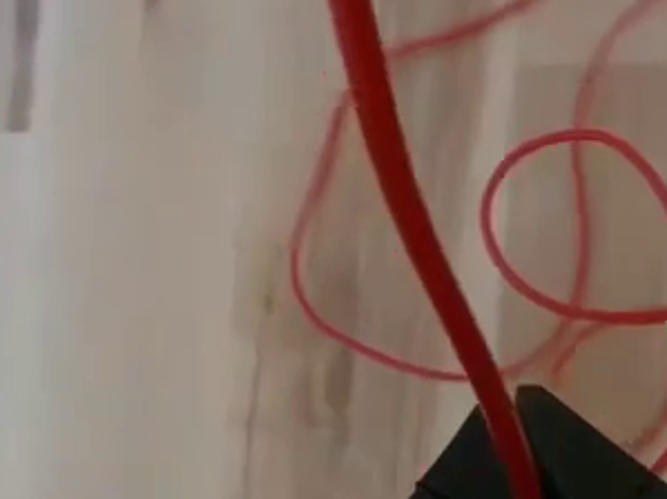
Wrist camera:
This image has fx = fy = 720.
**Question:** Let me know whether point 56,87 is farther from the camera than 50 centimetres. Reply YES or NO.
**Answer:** NO

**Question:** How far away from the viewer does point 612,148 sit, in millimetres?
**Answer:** The depth is 194 millimetres.

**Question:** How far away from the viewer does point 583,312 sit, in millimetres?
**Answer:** 193 millimetres or so.

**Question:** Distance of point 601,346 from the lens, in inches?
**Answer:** 7.5 inches or so.

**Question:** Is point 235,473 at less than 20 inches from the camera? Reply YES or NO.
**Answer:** YES

